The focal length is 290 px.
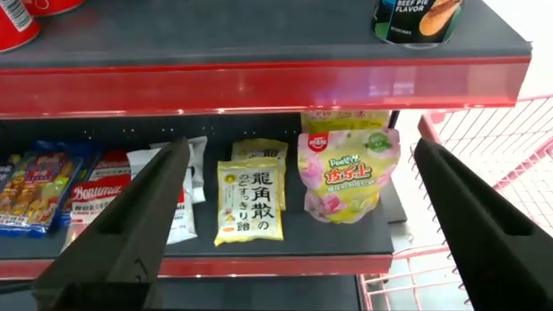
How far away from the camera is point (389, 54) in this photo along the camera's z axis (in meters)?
0.22

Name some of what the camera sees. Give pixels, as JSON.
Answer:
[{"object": "cart", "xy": [510, 138]}]

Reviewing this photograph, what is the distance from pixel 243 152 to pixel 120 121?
29.7 cm

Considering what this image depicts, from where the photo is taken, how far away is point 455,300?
97.8 cm

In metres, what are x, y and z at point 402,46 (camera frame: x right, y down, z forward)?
(0.096, -0.083, 0.223)

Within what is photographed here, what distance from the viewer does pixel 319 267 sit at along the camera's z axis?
1.831ft

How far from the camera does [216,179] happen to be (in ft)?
2.16

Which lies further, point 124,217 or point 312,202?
point 312,202

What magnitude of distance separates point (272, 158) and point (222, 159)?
12.3 cm

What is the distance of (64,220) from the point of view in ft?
2.01

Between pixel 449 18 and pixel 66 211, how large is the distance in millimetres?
733

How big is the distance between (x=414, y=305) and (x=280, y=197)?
708mm

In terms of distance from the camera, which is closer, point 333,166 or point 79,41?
point 79,41

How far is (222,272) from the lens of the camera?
0.57 metres

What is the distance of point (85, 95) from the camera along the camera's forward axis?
239 mm

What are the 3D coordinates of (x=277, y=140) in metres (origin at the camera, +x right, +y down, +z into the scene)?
(0.002, -0.037, 0.728)

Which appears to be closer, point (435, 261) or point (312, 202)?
point (312, 202)

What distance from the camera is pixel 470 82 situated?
0.23 metres
